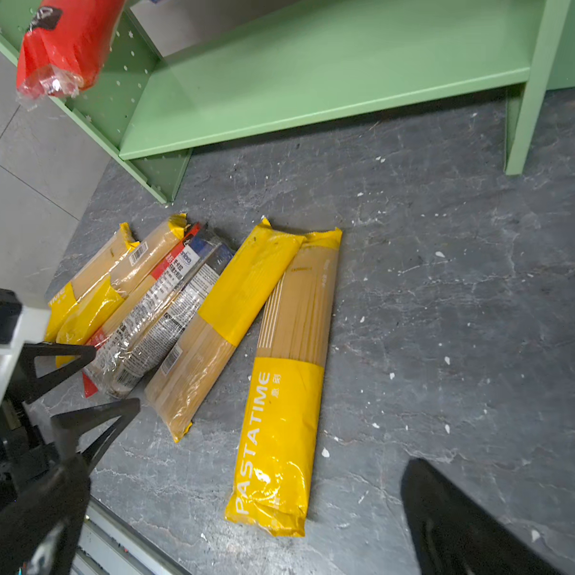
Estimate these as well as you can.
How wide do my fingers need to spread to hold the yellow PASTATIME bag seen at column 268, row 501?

3.0 inches.

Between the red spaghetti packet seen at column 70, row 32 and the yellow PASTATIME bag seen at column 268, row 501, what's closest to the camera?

The red spaghetti packet.

